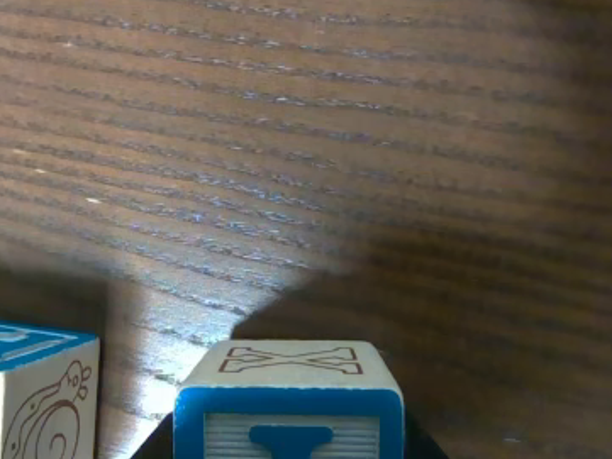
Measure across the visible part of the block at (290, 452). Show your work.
True span ≈ 3.1 cm
Endpoints: (173, 452), (402, 452)
Span in the image = 402 - 173 = 229 px
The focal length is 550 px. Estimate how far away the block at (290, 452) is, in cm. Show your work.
Depth = focal length * true span / span in the image = 550 * 3.1 / 229 = 7.4 cm
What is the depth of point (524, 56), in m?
0.09
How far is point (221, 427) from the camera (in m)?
0.07
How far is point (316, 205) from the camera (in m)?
0.10
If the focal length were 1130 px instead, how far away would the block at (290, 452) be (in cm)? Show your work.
Depth = focal length * true span / span in the image = 1130 * 3.1 / 229 = 15.3 cm
